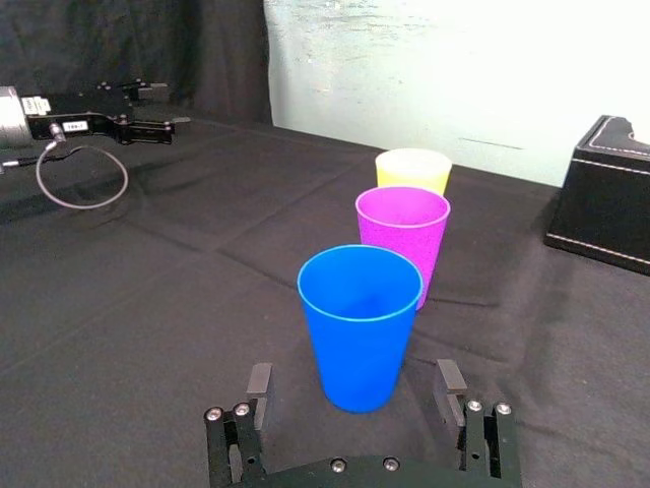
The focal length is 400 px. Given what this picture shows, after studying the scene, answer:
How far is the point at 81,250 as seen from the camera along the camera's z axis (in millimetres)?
384

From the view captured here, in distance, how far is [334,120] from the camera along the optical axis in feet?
3.17

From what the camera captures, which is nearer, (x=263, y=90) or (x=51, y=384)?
(x=51, y=384)

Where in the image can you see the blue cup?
[361, 316]

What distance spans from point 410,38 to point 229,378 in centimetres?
74.5

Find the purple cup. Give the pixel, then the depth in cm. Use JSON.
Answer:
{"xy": [403, 239], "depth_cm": 25.2}

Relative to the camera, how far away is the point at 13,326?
0.30m

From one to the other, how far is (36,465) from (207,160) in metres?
0.45

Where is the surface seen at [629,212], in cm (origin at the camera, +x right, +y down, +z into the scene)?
(24.3, -3.0, 32.1)

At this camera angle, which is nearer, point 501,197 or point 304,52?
point 501,197

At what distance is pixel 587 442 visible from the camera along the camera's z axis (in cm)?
21.3

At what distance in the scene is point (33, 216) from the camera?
1.468ft

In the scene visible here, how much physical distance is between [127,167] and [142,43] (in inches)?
15.61

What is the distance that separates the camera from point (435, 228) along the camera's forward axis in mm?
252

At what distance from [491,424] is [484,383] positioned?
10.6 cm

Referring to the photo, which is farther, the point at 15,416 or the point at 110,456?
the point at 15,416

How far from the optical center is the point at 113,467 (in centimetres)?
20.6

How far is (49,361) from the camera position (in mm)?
268

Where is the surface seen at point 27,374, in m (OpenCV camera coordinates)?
(-0.196, 0.081, 0.258)
